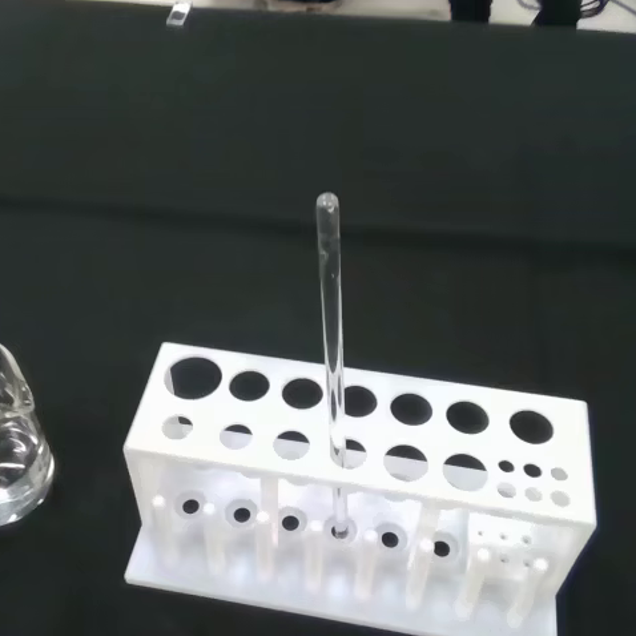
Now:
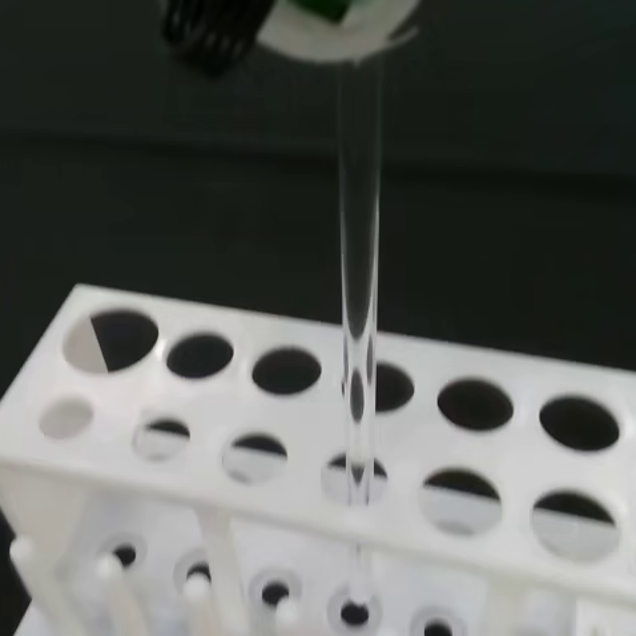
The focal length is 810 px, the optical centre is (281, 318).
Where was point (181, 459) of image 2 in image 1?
[250, 448]
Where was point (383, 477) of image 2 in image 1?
[364, 452]
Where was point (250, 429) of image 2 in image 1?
[287, 429]
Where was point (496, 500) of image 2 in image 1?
[424, 462]
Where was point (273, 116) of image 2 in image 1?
[247, 180]
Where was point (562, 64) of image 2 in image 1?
[456, 137]
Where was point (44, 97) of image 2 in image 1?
[63, 162]
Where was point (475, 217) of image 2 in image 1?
[399, 263]
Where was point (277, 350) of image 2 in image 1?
[296, 381]
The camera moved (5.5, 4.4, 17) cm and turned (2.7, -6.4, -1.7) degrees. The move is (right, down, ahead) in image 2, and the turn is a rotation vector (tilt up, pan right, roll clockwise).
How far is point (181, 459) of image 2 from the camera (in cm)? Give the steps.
Match in image 1: (250, 448)
Lens distortion: small
Without the rotation = (250, 448) rotated by (-2.7, 6.4, 1.7) degrees = (336, 488)
Shift in x = 336 − 181 = 155 px
Pixels from centre = 336 − 281 = 55 px
Depth = (focal length × move right − pixels from centre × move ahead) / shift = (810 × 5.5 − 55 × 17) / 155 = (4455 − 935) / 155 = 3520 / 155 = 22.7 cm
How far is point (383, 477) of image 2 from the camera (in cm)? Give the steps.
Match in image 1: (364, 452)
Lens distortion: small
Without the rotation = (364, 452) rotated by (-2.7, 6.4, 1.7) degrees = (453, 498)
Shift in x = 453 − 383 = 70 px
Pixels from centre = 453 − 281 = 172 px
Depth = (focal length × move right − pixels from centre × move ahead) / shift = (810 × 5.5 − 172 × 17) / 70 = (4455 − 2924) / 70 = 1531 / 70 = 21.9 cm
